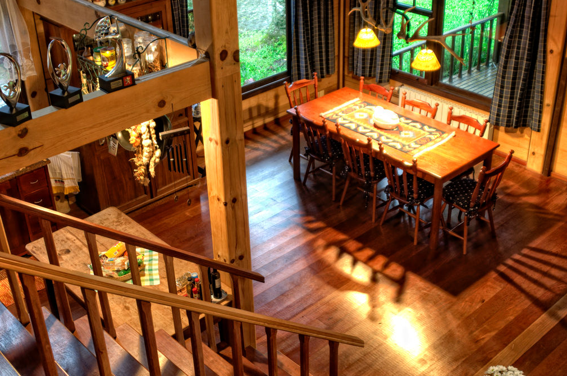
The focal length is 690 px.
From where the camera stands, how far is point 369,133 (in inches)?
258

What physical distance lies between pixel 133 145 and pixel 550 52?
4.46 metres

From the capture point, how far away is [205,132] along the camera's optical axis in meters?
3.76

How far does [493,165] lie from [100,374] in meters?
5.65

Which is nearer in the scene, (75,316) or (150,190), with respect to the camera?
(75,316)

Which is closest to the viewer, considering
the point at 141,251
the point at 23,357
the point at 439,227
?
the point at 23,357

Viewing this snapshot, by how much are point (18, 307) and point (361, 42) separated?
13.2 feet

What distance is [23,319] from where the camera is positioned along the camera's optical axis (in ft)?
10.4

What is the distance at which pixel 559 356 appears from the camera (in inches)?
197

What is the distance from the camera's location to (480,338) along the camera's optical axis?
17.0 feet

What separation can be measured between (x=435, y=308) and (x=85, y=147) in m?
3.24

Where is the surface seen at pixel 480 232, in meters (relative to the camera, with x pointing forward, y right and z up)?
(6.39, 1.79, -0.40)

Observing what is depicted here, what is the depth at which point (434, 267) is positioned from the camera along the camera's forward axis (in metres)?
5.92

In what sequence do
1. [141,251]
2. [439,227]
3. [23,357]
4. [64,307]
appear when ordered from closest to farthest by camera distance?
[23,357]
[64,307]
[141,251]
[439,227]

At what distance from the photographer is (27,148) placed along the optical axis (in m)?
2.92

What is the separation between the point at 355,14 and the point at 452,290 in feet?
12.5

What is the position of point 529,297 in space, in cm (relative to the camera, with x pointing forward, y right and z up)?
(556, 193, -86)

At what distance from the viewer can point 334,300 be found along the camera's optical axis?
5.55 metres

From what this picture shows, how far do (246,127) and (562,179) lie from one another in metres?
3.46

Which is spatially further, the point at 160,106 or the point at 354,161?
the point at 354,161

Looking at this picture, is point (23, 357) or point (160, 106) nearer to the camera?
point (23, 357)

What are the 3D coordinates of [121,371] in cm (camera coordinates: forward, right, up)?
(308, -72, -81)

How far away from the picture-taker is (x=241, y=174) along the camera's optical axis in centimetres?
388
